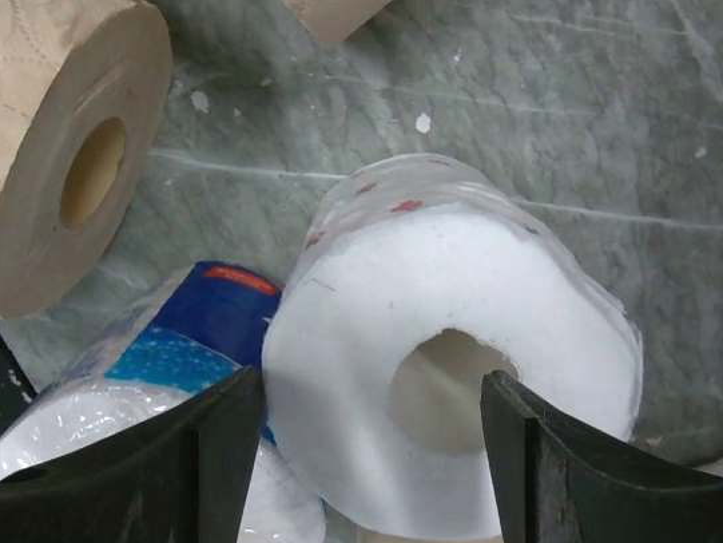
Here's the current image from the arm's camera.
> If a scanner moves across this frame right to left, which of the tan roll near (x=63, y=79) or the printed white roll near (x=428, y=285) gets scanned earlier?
the printed white roll
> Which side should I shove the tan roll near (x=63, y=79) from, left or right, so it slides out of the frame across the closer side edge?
right
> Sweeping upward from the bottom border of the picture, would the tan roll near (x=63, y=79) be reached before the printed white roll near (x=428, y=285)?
no
